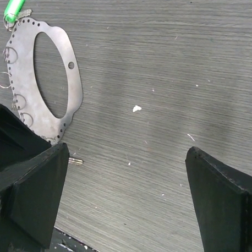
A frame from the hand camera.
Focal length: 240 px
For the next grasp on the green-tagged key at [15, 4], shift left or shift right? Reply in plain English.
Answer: With respect to the fingers, the green-tagged key at [15, 4] is located on the left.
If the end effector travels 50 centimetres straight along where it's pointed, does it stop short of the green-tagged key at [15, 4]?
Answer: No.
